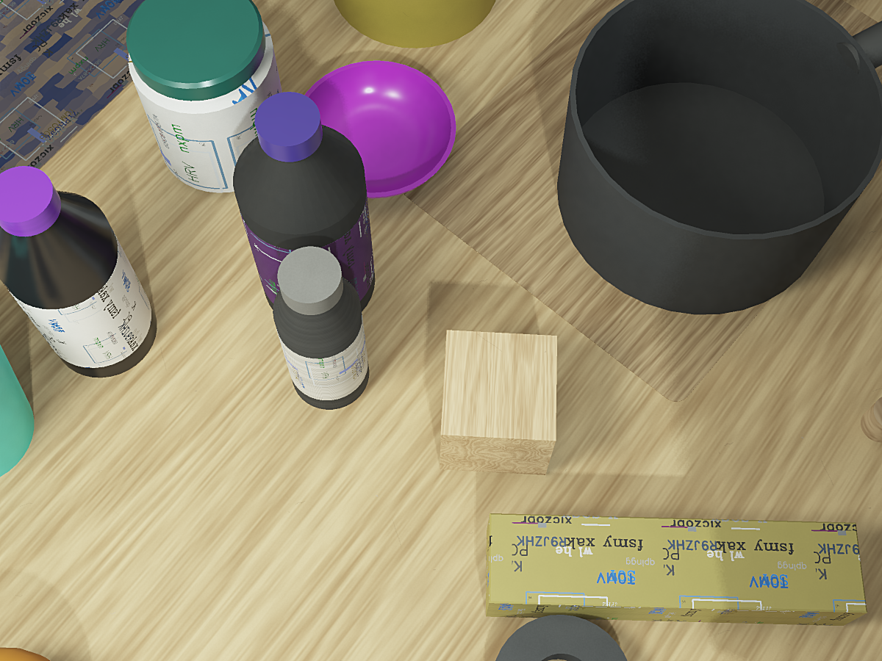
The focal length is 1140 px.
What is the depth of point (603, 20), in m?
0.64
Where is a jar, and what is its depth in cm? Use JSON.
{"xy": [201, 82], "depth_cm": 60.1}
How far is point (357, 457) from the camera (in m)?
0.63
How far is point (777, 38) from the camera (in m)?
0.67
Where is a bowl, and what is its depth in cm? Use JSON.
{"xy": [389, 122], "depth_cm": 71.5}
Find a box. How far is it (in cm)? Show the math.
Pixel: (674, 569)
Edges: (486, 564), (861, 574)
Apparent size = √((861 - 486)² + (574 - 564)²) = 375 px
Real size ≈ 18.6 cm
Depth = focal length × real size / apparent size = 1140 × 18.6 / 375 = 56.5 cm
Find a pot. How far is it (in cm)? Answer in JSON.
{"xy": [716, 146], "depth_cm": 70.9}
